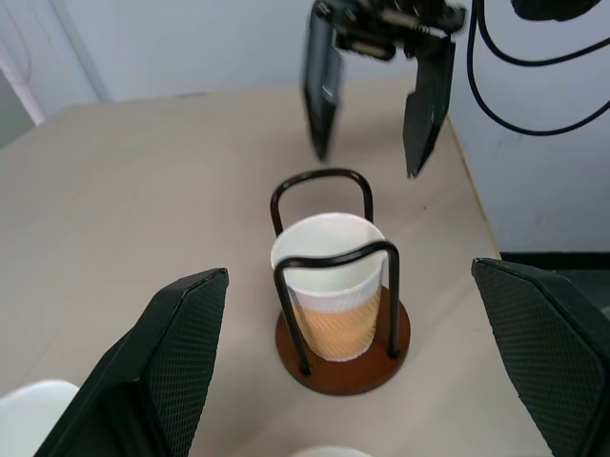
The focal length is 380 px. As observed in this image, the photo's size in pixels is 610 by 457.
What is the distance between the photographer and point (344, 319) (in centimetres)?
21.7

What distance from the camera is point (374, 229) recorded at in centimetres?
22.6

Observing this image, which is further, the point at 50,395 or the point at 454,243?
the point at 454,243

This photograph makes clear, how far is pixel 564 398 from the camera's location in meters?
0.066

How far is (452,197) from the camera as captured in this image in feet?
1.222

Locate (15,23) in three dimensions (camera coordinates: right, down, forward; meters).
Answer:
(-0.582, -0.414, 0.734)

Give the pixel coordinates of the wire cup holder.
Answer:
(339,287)

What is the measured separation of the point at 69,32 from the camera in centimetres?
77.4

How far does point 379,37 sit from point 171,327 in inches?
7.57

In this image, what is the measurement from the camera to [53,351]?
11.66 inches

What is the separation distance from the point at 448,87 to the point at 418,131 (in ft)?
0.088

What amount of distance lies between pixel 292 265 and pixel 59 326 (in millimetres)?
247

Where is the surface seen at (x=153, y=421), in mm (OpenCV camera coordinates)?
(-25, 32, 61)

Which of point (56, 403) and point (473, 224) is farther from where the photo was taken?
point (473, 224)

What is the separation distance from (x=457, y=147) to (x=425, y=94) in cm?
25.0

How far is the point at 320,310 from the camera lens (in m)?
0.212

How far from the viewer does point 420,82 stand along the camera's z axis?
0.212 metres

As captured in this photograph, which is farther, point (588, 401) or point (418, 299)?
point (418, 299)
